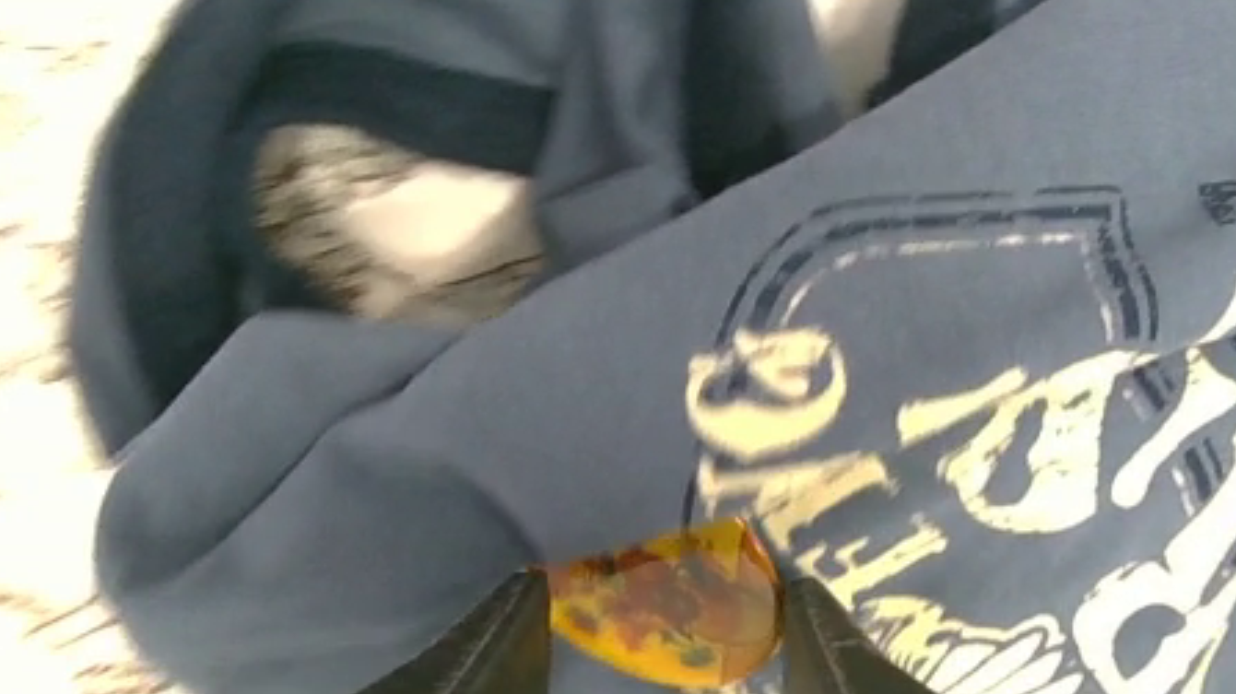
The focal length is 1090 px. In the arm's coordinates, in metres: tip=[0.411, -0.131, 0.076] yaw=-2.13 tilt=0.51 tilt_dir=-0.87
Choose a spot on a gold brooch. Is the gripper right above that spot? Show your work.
Gold brooch: at (676, 595)
Where the gripper would land: (663, 600)
Gap right in the picture ≈ 0.000 m
Gap up in the picture ≈ 0.007 m
Picture right, in the arm's axes = (cos(yaw), sin(yaw)) = (cos(-2.13), sin(-2.13)) = (-0.531, -0.848)
Picture up, in the arm's axes = (-sin(yaw), cos(yaw)) = (0.848, -0.531)
Move = gap right × picture right + gap up × picture up = 0.000 × (-0.531, -0.848) + 0.007 × (0.848, -0.531) = (0.006, -0.004) m
Goal = tip + move = (0.411, -0.131) + (0.006, -0.004) = (0.417, -0.135) m
Length of the move = √(0.006² + (-0.004)²) = 0.007 m
Lined up (within 0.02 m)? 0.007 < 0.02, so yes
